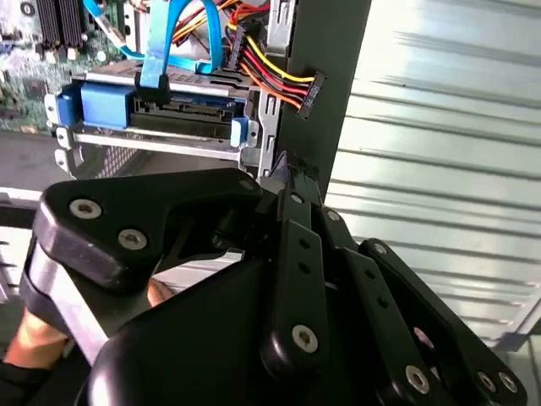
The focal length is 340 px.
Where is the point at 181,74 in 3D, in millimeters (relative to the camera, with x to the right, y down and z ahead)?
(-65, -94, 247)

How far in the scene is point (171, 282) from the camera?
19.22 inches

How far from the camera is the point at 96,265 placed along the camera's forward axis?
6.7 centimetres

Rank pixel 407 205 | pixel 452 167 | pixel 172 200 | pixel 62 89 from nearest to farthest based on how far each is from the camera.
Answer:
1. pixel 172 200
2. pixel 62 89
3. pixel 452 167
4. pixel 407 205

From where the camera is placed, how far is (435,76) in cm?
34.6

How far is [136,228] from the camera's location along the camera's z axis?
7.5 centimetres

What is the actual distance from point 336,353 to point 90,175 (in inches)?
9.33

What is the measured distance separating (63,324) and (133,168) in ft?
0.89

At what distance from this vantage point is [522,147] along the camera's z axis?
38.3 cm

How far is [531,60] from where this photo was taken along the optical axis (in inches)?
13.28

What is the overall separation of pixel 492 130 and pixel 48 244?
1.430 feet

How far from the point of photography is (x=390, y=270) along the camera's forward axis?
4.40 inches

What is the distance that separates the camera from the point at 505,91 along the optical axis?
35.3cm

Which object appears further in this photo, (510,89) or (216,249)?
(510,89)

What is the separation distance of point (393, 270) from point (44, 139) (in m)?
0.39

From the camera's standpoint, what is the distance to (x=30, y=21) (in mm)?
308

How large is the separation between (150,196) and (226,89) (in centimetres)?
14.6

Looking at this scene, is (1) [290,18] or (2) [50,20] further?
(2) [50,20]

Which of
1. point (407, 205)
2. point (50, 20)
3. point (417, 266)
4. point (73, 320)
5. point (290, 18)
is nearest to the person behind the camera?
point (73, 320)

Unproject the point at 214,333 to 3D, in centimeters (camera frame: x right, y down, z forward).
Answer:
(-1.1, 2.6, 6.5)

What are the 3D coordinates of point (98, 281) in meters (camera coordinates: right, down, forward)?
(-0.035, 0.016, 0.068)

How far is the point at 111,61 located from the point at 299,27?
0.766ft

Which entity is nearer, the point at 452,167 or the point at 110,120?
the point at 110,120
